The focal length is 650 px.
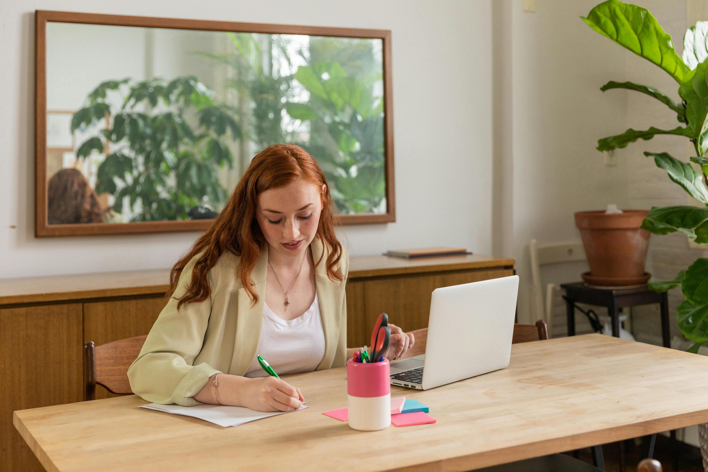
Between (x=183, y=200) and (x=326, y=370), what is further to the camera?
(x=183, y=200)

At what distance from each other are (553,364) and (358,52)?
2089mm

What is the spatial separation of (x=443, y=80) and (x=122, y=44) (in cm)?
162

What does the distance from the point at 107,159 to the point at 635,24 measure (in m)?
2.25

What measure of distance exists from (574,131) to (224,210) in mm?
2554

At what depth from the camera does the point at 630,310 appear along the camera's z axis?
3680mm

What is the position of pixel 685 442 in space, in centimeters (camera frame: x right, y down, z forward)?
(161, 100, 316)

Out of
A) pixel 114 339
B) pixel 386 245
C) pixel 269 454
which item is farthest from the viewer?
pixel 386 245

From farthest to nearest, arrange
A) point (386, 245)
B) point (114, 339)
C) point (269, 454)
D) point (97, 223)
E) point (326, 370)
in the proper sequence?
point (386, 245) → point (97, 223) → point (114, 339) → point (326, 370) → point (269, 454)

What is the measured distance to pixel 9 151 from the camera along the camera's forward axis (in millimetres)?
2693

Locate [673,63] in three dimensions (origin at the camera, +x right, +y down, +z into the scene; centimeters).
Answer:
(129, -69, 262)

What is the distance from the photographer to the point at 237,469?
1038 mm

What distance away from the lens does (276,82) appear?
311 cm

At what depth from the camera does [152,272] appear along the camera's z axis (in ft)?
9.23

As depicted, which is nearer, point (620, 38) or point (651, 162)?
point (620, 38)

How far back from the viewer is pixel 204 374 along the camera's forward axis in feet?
4.65

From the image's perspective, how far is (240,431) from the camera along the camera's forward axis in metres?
1.23

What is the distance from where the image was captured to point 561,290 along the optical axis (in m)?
3.63

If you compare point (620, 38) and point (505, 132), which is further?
point (505, 132)

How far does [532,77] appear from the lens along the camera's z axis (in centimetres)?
356

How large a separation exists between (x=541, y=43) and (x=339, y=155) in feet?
4.34

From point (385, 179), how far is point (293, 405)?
84.4 inches

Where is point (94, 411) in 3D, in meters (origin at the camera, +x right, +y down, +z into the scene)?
(-0.55, 0.37, 1.39)
